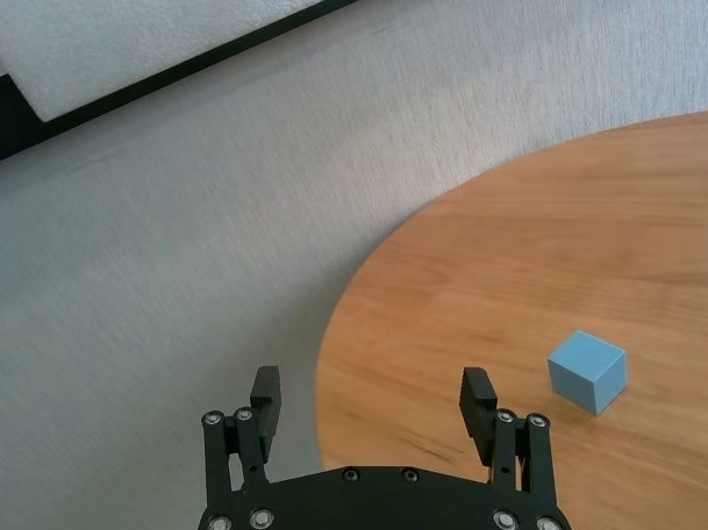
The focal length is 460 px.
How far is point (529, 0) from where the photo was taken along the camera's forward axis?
0.520 meters

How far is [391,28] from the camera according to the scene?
0.475 m

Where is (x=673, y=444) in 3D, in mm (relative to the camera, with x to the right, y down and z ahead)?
(168, 95, 242)

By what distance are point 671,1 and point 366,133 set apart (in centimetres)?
44.3

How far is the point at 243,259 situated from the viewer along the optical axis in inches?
20.26

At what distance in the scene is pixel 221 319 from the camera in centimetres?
53.2

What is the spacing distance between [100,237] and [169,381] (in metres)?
0.192

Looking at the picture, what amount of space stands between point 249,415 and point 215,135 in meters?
0.369

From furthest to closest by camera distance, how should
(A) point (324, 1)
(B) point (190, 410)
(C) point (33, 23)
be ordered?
(B) point (190, 410), (A) point (324, 1), (C) point (33, 23)

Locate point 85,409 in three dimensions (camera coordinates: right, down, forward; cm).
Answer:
(-30.8, 16.6, 51.0)

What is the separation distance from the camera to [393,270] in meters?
0.475

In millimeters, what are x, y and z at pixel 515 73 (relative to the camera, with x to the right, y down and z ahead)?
(194, -230, 550)

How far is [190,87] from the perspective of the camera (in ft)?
1.399

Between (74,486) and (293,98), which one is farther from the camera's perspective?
(74,486)

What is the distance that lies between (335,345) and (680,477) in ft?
0.834

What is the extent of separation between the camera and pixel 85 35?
0.355 meters

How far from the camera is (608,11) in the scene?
0.563 metres

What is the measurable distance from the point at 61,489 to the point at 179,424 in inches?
6.10

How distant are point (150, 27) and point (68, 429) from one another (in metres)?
0.442

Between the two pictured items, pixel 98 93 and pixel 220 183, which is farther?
pixel 220 183

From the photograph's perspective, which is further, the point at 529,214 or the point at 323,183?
the point at 323,183

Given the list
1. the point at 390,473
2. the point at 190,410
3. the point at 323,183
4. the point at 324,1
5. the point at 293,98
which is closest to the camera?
the point at 390,473

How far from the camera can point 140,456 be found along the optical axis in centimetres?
55.8
